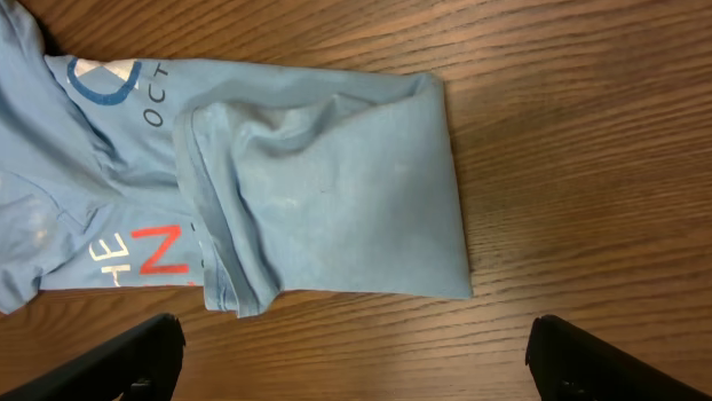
> If you stretched a string from the spot at [600, 39] straight to the spot at [142, 196], how long would it be (cm)?
33.4 centimetres
> If you stretched a string from the spot at [66, 295] straight to the spot at [384, 220], how long would it be (cm)?
36.5 centimetres
> If you stretched a string from the spot at [348, 148] straight to the spot at [540, 124], how long would it be (cm)?
11.7 centimetres
